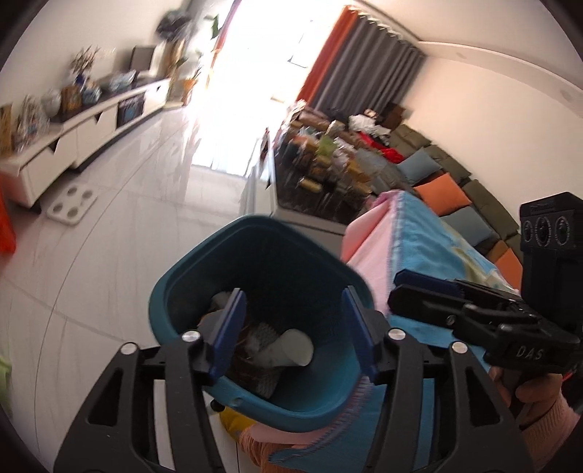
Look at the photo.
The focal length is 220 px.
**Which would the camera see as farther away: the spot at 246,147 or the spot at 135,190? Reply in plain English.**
The spot at 246,147, it's more distant.

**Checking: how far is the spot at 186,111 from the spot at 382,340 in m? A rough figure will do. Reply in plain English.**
3.0 meters or so.

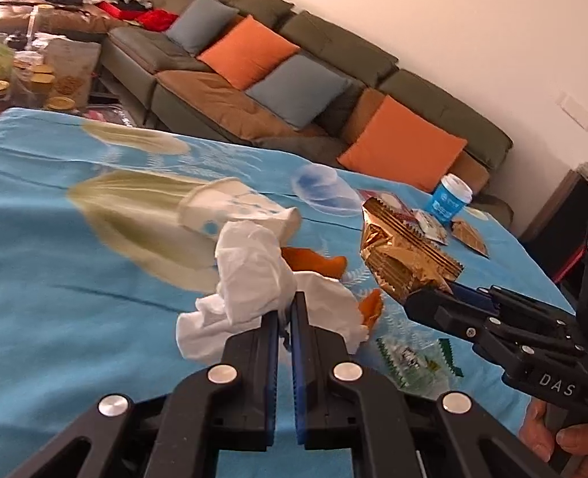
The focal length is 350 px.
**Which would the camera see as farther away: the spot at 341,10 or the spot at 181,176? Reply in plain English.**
The spot at 341,10, it's more distant.

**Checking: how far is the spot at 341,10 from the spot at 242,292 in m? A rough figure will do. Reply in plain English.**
2.2 meters or so.

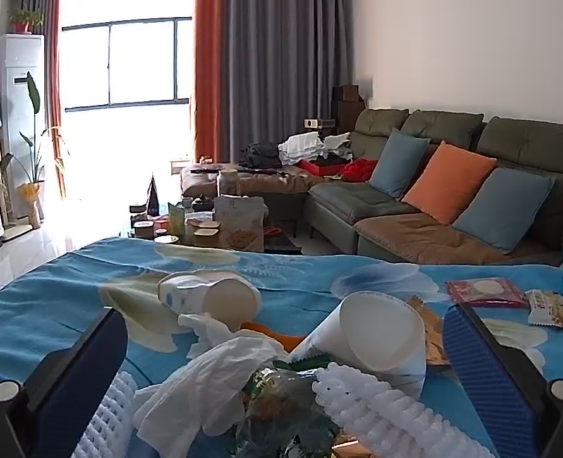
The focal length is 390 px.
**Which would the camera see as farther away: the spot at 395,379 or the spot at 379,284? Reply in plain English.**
The spot at 379,284, it's more distant.

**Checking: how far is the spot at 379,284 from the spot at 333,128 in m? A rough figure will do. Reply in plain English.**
3.4 meters or so.

